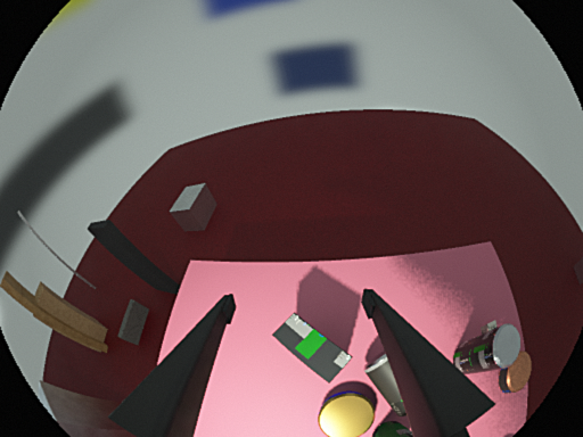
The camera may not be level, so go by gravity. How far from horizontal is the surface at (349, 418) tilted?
~0 degrees
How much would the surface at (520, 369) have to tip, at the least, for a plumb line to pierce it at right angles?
~0 degrees
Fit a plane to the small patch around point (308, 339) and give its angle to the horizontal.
~0 degrees
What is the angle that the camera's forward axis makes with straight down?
~45 degrees
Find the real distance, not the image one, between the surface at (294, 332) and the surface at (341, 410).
~16.1 cm
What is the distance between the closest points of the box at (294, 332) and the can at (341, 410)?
~3.2 cm
